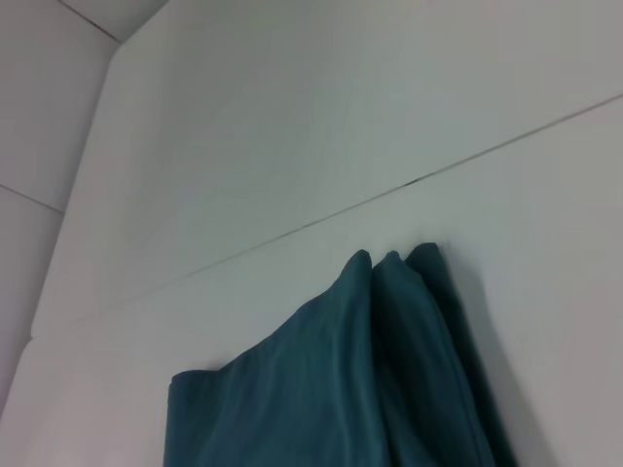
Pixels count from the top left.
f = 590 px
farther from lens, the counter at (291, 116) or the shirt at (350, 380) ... The counter.
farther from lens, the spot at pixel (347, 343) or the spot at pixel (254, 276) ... The spot at pixel (254, 276).
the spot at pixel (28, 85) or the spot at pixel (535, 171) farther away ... The spot at pixel (28, 85).
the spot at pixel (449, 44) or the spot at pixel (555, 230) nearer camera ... The spot at pixel (555, 230).
